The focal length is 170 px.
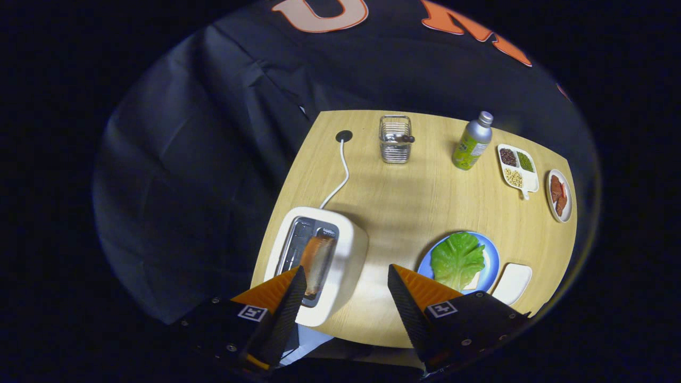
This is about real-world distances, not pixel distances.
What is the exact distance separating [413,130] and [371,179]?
0.755ft

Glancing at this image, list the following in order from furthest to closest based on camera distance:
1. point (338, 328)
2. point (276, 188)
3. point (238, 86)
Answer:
point (276, 188), point (238, 86), point (338, 328)

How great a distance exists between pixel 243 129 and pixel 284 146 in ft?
0.833

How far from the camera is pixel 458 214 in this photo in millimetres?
337

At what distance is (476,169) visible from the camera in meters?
0.359

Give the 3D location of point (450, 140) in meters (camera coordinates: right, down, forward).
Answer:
(0.303, -0.192, 0.411)

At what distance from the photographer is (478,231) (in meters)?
0.307

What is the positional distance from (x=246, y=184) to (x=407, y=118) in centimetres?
67.0

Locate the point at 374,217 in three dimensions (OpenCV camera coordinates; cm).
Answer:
(6.6, 4.9, 39.0)

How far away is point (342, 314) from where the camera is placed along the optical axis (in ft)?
1.033

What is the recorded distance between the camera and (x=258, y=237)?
0.712m

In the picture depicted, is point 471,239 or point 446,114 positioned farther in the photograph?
point 446,114

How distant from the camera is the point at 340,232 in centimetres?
23.3

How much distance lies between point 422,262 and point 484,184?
276 mm

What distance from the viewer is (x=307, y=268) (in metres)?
0.179

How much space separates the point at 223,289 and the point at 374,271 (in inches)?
24.30

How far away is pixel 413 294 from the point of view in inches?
3.41

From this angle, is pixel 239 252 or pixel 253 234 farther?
pixel 253 234

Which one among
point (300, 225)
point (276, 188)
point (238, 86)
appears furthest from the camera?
point (276, 188)

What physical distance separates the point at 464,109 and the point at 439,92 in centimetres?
10.8

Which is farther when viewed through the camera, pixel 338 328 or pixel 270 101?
pixel 270 101

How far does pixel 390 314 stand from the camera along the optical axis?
28.9 cm

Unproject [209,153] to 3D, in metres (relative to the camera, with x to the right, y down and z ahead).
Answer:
(-0.499, -0.190, 0.478)
